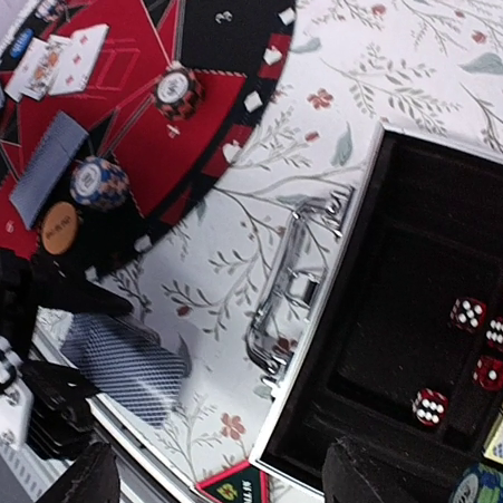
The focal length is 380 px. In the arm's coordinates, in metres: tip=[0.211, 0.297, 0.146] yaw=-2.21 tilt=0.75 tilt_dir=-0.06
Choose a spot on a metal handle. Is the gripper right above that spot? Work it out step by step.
Metal handle: at (329, 209)
Going straight down, the gripper lands at: (314, 393)
Offset right in the picture ~ 0.014 m
Offset up in the picture ~ 0.099 m
Picture right, in the arm's axes = (cos(yaw), sin(yaw)) = (cos(-2.21), sin(-2.21)) = (-0.597, -0.803)
Picture up, in the arm's axes = (-sin(yaw), cos(yaw)) = (0.803, -0.597)
Move = offset right * picture right + offset up * picture up = 0.014 * (-0.597, -0.803) + 0.099 * (0.803, -0.597) = (0.071, -0.070) m
New position = tip + move = (0.211, 0.297) + (0.071, -0.070) = (0.282, 0.227) m
Length of the move = sqrt(0.071**2 + (-0.070)**2) = 0.100 m
Lined up (within 0.02 m)? 0.100 >= 0.02, so no
